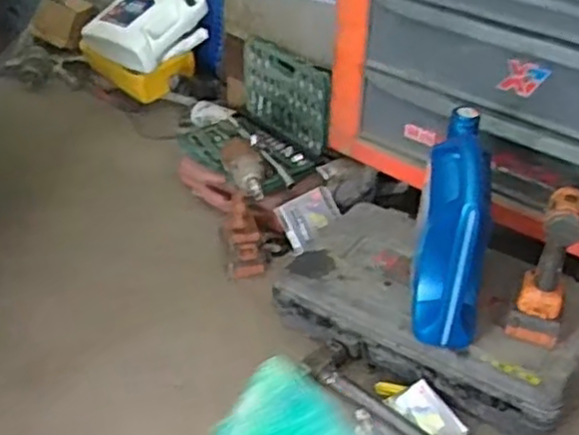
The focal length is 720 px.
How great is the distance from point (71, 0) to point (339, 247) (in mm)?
1119

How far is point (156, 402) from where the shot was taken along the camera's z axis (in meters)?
1.101

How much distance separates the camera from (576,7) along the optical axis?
1.078 meters

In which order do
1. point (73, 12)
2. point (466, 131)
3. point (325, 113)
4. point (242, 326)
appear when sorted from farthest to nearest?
point (73, 12) → point (325, 113) → point (242, 326) → point (466, 131)

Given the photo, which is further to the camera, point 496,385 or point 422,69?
point 422,69

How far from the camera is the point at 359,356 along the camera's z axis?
3.909 feet

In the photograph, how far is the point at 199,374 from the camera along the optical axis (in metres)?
1.144

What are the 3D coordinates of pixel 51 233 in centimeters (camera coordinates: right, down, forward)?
(-44.4, 3.1, 136.6)

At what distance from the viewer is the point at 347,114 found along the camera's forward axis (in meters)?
1.394

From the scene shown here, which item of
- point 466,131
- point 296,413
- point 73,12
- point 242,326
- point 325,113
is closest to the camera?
point 296,413

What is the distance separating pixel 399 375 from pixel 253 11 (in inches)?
32.08

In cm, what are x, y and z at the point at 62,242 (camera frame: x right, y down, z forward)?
(-42.1, 4.7, 135.7)

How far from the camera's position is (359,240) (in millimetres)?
1263

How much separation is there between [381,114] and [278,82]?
264 mm

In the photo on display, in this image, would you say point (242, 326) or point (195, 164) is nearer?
point (242, 326)

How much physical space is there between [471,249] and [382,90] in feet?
1.529

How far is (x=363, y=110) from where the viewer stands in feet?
4.520

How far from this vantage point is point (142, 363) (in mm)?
1177

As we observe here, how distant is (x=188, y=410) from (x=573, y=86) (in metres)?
0.826

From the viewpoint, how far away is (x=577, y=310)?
1166mm

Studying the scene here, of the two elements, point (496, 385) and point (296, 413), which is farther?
point (496, 385)

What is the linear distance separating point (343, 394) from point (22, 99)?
3.339 ft

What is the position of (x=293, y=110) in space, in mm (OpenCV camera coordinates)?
(9, -225, 1525)
